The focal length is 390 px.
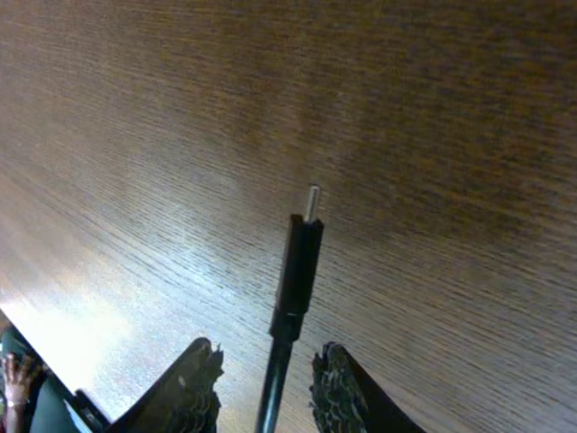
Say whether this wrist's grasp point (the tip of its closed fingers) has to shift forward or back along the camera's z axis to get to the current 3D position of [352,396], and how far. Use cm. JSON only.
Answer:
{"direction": "back", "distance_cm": 2.9}

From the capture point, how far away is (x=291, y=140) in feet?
0.355

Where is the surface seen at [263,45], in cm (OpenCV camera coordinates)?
(-0.6, -4.5, 10.1)

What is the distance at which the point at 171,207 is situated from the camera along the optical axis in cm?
16.4

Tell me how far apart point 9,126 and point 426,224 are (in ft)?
0.934

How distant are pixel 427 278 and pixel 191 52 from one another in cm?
9.4

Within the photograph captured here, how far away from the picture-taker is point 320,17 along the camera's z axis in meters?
0.088

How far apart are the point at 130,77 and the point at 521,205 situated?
13.4 cm

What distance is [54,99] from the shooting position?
193mm

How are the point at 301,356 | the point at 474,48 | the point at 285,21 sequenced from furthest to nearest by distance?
the point at 301,356, the point at 285,21, the point at 474,48

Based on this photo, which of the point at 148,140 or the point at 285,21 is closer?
the point at 285,21

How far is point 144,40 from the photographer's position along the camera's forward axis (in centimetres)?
13.0

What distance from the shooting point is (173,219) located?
0.544 feet

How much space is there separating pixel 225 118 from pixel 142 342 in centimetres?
19.6

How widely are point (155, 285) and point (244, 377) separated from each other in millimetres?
67

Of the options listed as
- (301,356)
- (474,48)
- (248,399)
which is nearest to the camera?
(474,48)

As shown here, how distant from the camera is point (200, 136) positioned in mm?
132

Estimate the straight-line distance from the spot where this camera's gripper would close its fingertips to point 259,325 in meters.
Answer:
0.064

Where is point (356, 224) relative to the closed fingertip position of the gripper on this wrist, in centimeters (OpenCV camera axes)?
(2.3, -3.2, 1.1)

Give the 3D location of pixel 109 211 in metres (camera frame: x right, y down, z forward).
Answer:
(-0.096, -0.003, 0.205)

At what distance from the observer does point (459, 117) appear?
0.079 metres

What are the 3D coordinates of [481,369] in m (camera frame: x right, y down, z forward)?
(0.049, 0.039, 0.100)

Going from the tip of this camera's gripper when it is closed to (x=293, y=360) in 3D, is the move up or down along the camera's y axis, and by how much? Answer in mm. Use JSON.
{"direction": "down", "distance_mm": 21}

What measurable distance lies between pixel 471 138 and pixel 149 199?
0.445ft

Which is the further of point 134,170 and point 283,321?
point 134,170

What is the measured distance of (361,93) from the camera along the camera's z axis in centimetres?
9.0

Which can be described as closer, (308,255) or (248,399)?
(308,255)
